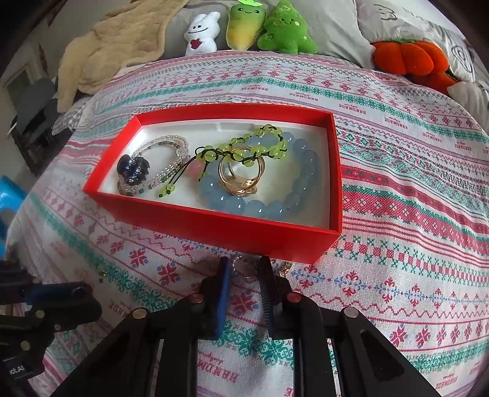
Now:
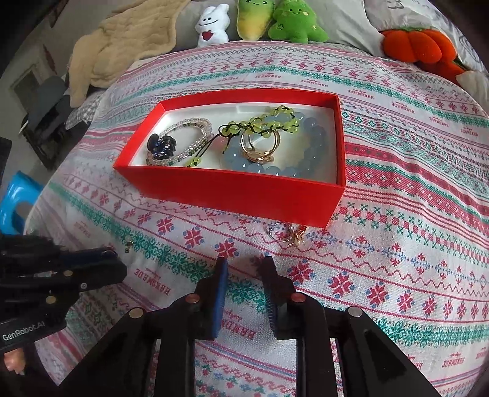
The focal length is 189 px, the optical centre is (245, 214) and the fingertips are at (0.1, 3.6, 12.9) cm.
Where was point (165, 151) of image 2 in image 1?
[137, 175]
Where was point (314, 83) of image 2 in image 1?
[304, 96]
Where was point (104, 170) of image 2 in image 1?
[79, 188]
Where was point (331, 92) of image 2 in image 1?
[323, 107]
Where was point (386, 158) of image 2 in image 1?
[380, 181]
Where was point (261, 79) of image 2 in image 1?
[247, 91]
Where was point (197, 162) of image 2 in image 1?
[170, 190]
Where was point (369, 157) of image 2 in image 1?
[363, 180]
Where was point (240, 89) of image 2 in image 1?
[223, 104]
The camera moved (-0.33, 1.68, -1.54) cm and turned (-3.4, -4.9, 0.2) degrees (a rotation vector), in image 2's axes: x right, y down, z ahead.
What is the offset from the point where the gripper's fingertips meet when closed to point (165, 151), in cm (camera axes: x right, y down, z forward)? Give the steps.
In image 1: (137, 175)
Lens distortion: too large to triangulate
Estimated depth ≈ 14.2 cm
Right of the camera ≈ -6.7 cm
Down from the camera ≈ -5.3 cm
Offset = (right, down, depth) − fingertips = (-6.7, -5.3, 14.2) − (0.1, 3.6, 12.9) = (-6.8, -8.9, 1.3) cm
Between the fingers? no
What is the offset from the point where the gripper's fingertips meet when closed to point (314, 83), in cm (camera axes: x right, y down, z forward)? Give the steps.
In image 1: (304, 96)
Lens distortion: too large to triangulate
Estimated depth ≈ 21.5 cm
Right of the camera ≈ 10.3 cm
Down from the camera ≈ -19.5 cm
Offset = (right, down, depth) − fingertips = (10.3, -19.5, 21.5) − (0.1, 3.6, 12.9) = (10.2, -23.1, 8.6) cm
Between the fingers? no
